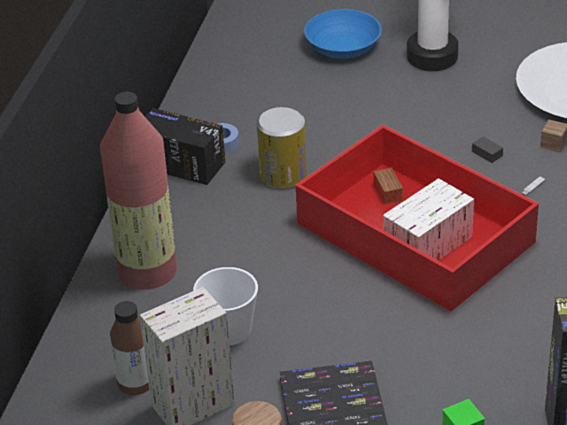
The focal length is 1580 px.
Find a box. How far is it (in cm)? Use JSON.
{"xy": [188, 358], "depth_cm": 202.2}
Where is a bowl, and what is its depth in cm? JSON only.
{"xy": [343, 33], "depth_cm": 280.3}
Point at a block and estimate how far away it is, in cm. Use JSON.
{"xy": [388, 186], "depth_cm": 242.6}
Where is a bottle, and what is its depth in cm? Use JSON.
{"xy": [128, 350], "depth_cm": 209.0}
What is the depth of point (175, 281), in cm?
232.0
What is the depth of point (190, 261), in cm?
235.2
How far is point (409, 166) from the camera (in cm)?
246.8
